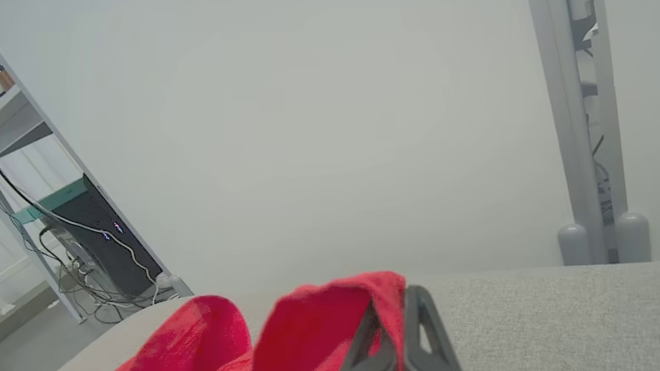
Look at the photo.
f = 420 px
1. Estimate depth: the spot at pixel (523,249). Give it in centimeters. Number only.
59.8
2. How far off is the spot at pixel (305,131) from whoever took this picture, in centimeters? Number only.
71.0
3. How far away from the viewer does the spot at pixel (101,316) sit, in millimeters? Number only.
1991
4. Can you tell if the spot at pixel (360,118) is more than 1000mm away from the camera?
no
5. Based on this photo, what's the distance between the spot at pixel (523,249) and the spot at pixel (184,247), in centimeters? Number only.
79.0
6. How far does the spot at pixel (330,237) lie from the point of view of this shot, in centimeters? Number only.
79.6
